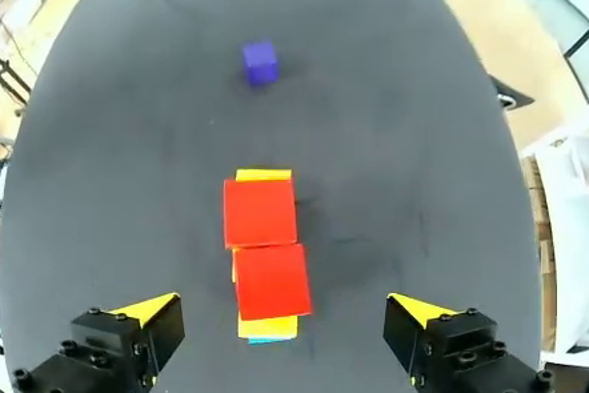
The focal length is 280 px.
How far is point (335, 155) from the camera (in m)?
0.259
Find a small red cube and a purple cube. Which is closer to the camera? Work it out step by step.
Small red cube: pixel (272, 288), depth ≈ 11.3 cm
Purple cube: pixel (260, 56), depth ≈ 24.9 cm
Compare the depths: 11.3 < 24.9
Closer to the camera: small red cube
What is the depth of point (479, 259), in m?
0.243
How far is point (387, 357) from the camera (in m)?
0.213
